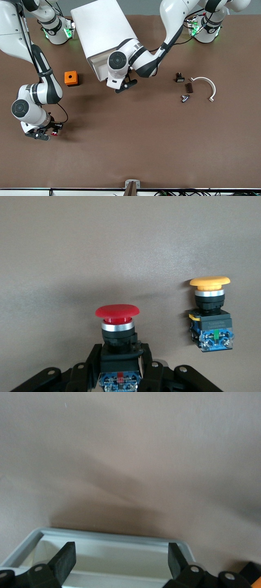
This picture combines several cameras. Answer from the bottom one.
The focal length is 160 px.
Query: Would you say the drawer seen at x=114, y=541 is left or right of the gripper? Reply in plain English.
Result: Measured against the claw, the drawer seen at x=114, y=541 lies left.
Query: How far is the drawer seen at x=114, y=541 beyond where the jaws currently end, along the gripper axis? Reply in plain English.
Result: Only counting the approach direction, the drawer seen at x=114, y=541 is forward of the fingertip plane by 120 millimetres.
